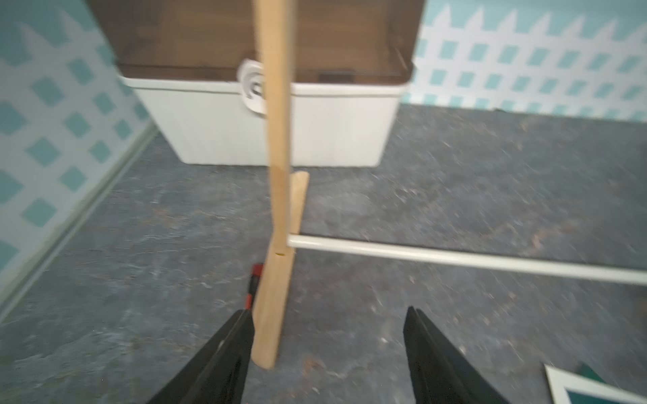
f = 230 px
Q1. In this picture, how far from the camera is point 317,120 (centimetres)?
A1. 27.0 centimetres

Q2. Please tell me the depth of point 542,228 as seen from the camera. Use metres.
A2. 0.308 metres

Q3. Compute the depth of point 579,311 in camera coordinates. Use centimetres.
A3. 24.4 centimetres

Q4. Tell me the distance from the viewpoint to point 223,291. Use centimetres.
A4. 24.2 centimetres

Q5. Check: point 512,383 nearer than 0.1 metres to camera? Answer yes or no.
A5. no

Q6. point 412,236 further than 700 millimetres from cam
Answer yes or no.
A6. no

